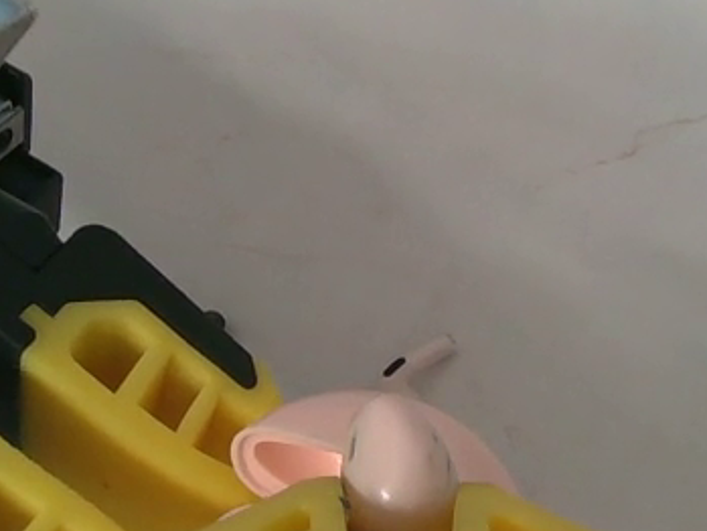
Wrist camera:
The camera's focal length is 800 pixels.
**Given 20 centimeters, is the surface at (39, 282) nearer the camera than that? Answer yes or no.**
Yes

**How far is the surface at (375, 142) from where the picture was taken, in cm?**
27.8 centimeters

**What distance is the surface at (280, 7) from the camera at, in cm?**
31.8 centimeters

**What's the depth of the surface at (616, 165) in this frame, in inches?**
9.8 inches

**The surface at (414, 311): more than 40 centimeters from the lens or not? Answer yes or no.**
No

